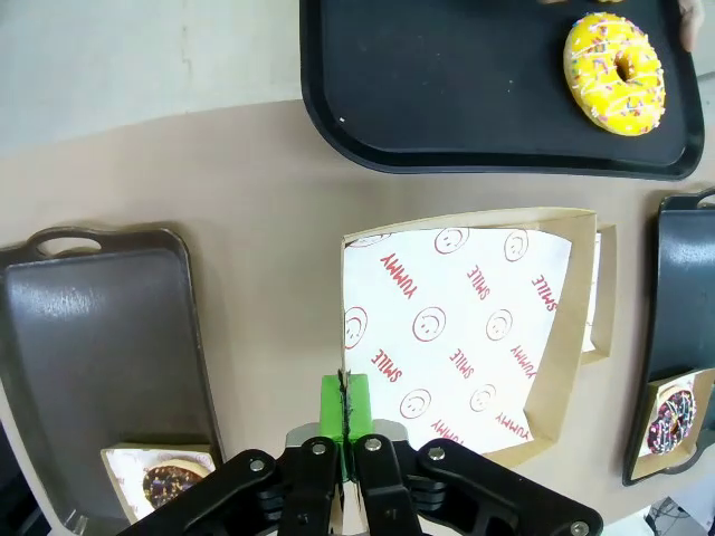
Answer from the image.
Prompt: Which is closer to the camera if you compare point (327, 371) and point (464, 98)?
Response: point (464, 98)

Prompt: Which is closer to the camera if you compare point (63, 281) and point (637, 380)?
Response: point (63, 281)

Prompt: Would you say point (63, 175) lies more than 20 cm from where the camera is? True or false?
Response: true

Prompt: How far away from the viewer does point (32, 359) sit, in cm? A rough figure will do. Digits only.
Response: 35

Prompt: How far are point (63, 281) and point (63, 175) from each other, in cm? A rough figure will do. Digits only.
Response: 11

